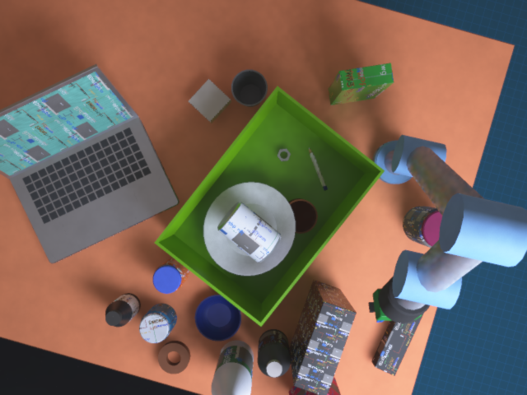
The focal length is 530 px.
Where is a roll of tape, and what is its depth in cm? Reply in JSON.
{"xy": [170, 364], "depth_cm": 117.5}
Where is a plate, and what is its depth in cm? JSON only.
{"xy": [263, 207], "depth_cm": 112.5}
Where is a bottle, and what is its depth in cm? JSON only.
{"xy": [123, 309], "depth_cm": 109.3}
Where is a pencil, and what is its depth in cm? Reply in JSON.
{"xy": [318, 169], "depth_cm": 117.0}
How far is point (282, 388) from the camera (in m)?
1.19
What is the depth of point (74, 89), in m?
1.02
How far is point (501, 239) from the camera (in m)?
0.59
